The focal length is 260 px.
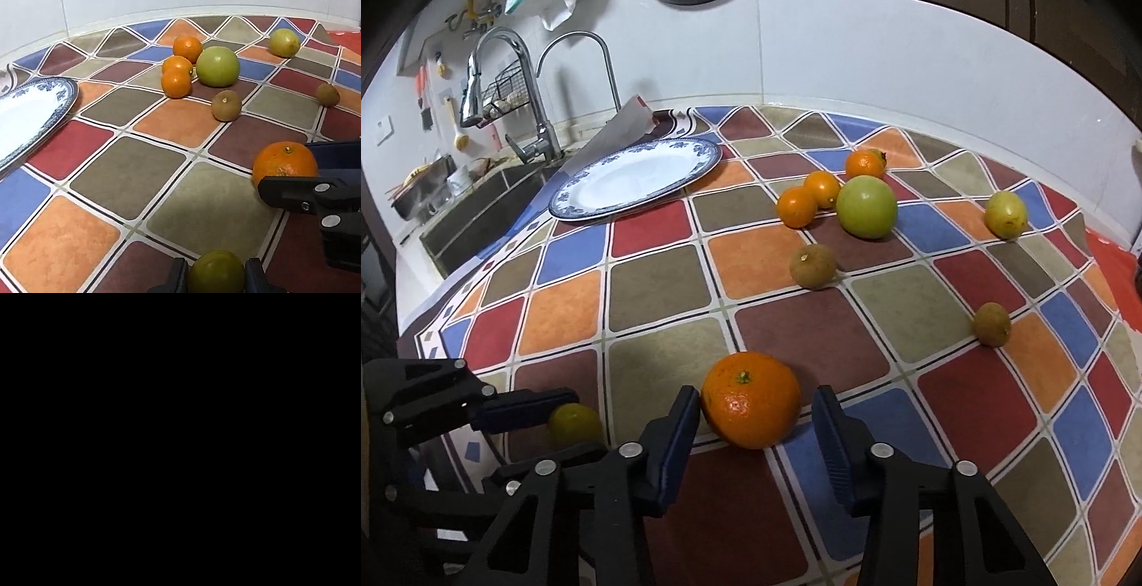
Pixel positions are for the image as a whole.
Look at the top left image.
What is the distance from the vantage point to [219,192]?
0.533 ft

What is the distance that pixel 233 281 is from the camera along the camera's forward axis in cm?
9.2

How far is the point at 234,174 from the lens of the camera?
6.84 inches

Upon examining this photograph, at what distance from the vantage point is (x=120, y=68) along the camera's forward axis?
1.142 ft

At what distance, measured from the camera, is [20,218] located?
0.522ft

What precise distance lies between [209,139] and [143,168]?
0.057 meters

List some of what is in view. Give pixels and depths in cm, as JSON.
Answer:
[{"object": "white plate", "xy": [5, 133], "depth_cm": 25.3}, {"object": "small green fruit", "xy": [217, 280], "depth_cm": 9.1}, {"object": "yellow fruit", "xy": [284, 42], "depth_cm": 34.2}, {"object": "checkered tablecloth", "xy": [119, 184], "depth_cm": 17.5}, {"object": "large green fruit", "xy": [218, 66], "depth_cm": 26.1}]

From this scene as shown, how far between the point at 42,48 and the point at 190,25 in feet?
0.864

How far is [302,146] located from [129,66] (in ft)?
0.912

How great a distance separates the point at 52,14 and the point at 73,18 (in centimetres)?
4.2

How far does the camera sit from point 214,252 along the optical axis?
0.104 meters

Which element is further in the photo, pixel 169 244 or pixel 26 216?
pixel 26 216

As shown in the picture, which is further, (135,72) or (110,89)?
(135,72)

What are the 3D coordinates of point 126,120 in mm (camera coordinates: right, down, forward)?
(-50, -25, 238)

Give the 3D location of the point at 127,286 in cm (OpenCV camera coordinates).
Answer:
(-2.9, 7.0, 11.7)

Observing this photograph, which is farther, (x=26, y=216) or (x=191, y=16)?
(x=191, y=16)

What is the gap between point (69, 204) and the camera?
164mm

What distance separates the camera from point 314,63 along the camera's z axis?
13.95 inches
